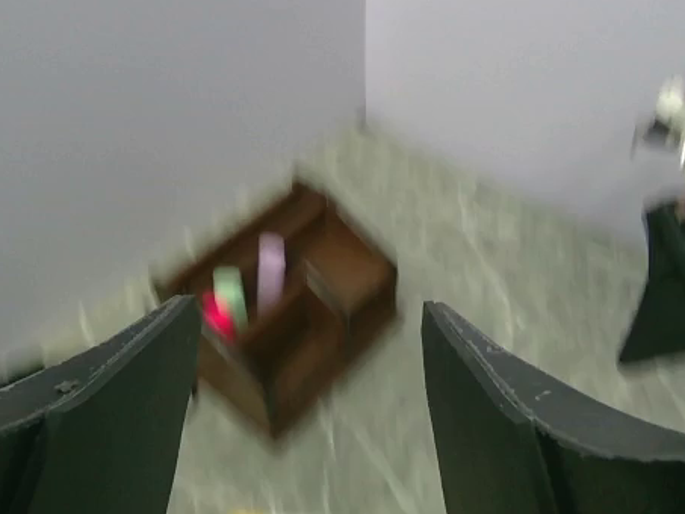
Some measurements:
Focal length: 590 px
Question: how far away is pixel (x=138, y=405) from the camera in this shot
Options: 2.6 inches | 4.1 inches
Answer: 4.1 inches

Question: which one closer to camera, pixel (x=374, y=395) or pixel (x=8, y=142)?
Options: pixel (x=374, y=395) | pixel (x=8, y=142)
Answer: pixel (x=8, y=142)

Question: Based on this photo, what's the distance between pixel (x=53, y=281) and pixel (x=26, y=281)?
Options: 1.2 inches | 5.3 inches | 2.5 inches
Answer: 1.2 inches

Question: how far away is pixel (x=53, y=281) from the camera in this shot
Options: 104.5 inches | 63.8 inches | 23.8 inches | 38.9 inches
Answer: 23.8 inches

